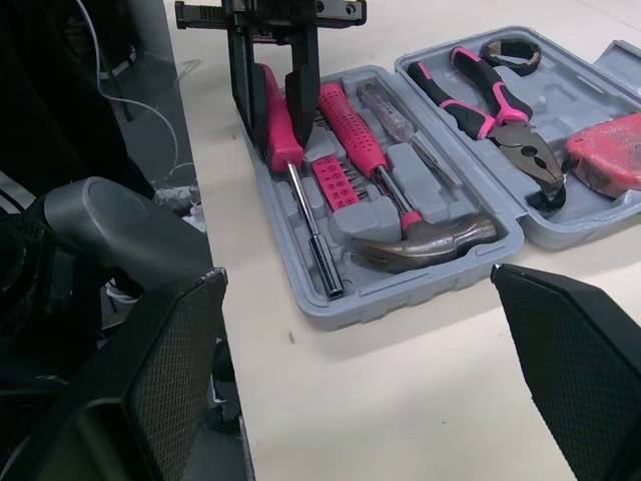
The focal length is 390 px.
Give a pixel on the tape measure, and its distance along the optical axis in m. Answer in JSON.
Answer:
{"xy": [605, 151], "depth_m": 0.226}

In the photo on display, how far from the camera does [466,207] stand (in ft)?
0.727

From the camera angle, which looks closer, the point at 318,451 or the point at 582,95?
the point at 318,451

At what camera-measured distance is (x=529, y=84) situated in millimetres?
293

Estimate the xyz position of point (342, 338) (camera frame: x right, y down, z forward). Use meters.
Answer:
(0.010, 0.047, 0.193)

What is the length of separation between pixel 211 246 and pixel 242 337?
0.066 meters

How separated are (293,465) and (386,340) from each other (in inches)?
2.66

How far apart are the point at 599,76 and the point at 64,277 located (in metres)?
0.415

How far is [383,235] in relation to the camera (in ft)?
0.713

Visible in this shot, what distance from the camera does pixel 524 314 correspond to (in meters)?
0.086

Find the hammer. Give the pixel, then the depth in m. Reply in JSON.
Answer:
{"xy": [421, 242], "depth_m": 0.204}

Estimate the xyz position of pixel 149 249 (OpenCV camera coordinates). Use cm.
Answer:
(-17.0, 0.8, 39.3)

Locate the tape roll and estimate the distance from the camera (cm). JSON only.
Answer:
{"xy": [505, 52], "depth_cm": 32.3}

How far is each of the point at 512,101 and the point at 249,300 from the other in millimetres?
215

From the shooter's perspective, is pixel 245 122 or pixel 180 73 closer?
pixel 245 122

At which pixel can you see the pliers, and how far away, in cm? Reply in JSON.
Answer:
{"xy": [492, 106], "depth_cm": 27.2}

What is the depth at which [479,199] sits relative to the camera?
8.69 inches

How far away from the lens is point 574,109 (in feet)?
0.865

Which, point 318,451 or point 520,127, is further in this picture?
point 520,127

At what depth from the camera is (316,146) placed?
0.260 m

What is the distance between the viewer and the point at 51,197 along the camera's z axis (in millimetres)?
385
